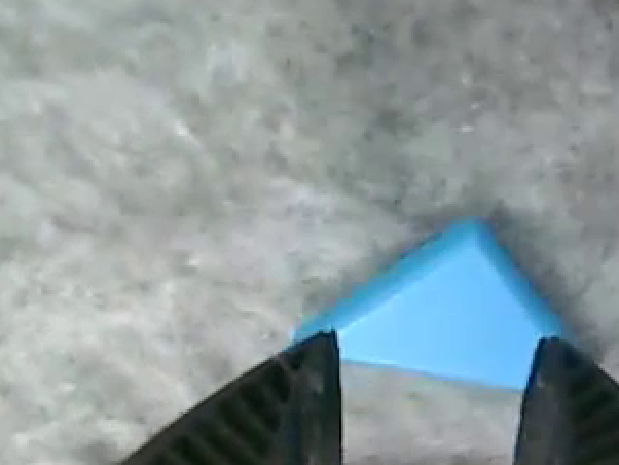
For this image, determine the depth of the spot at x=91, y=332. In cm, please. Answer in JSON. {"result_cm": 16.5}
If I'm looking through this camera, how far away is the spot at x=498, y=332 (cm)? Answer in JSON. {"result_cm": 14.1}
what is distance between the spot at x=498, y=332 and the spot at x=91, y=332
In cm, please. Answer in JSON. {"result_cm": 7.0}
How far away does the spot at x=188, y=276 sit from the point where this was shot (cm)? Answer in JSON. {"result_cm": 15.7}
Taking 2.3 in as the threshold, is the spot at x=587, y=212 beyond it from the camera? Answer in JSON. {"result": true}
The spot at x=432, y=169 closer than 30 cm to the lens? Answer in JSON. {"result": true}
